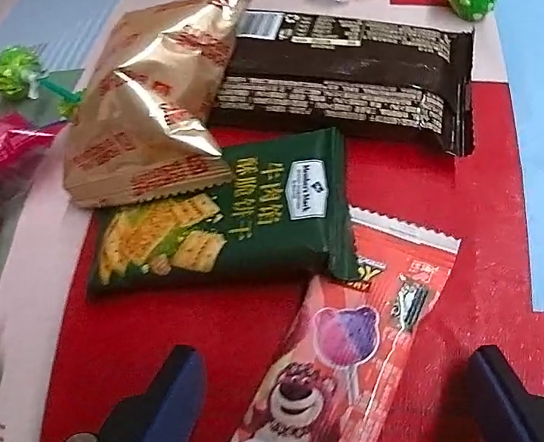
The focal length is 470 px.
From this vantage point, how far off is the point at (168, 62) in cm? -> Approximately 13.1cm.
What distance is there between the point at (394, 219) and the point at (30, 425) in cm? -> Approximately 13.8cm.
Quick one: the point at (159, 66) or the point at (106, 32), which is farther out from the camera? -> The point at (106, 32).
How far is the point at (360, 236) from where the picture was taken in cm? -> Approximately 13.1cm.
depth from camera for the point at (30, 425)
(in cm) -> Approximately 13.3cm.
